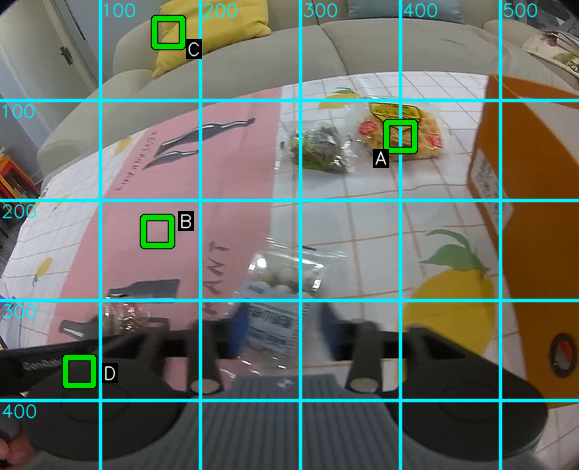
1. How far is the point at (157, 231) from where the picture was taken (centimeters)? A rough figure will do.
28 centimeters
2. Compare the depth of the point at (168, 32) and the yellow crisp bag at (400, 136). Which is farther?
the point at (168, 32)
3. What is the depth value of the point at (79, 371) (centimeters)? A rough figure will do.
5 centimeters
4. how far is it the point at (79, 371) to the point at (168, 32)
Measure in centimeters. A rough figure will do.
118 centimeters
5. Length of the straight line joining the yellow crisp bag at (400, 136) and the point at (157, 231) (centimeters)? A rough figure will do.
28 centimeters
